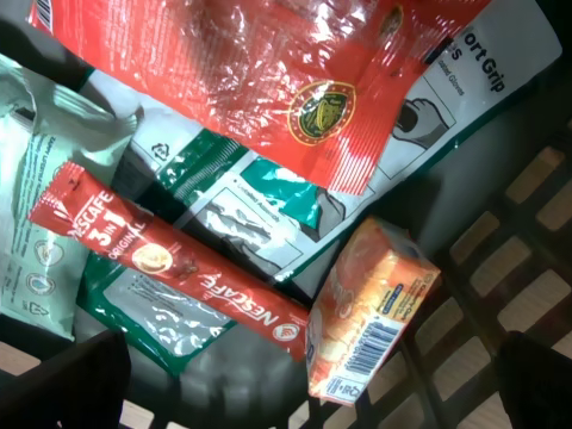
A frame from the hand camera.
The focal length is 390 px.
Range to pixel (281, 186)?
A: 8 centimeters B: 4 centimeters C: 17 centimeters
C

Range to pixel (428, 137)?
A: 8 centimeters B: 35 centimeters C: 4 centimeters D: 16 centimeters
D

Range to pixel (178, 161)?
A: 17 centimeters B: 67 centimeters C: 34 centimeters
A

Range to pixel (433, 386)?
A: 14 centimeters B: 29 centimeters
A

Range to pixel (86, 324)?
A: 9 centimeters B: 6 centimeters C: 23 centimeters D: 14 centimeters
C

Range to pixel (548, 356)?
A: 7 centimeters B: 12 centimeters
A

